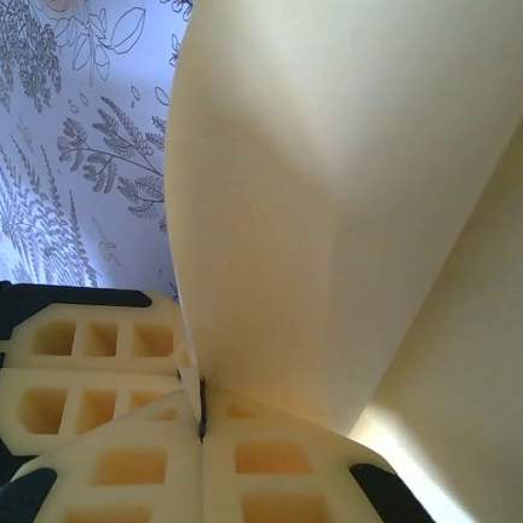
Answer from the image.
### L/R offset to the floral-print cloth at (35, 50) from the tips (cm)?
6.1 centimetres left

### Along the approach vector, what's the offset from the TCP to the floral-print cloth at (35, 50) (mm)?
around 120 millimetres

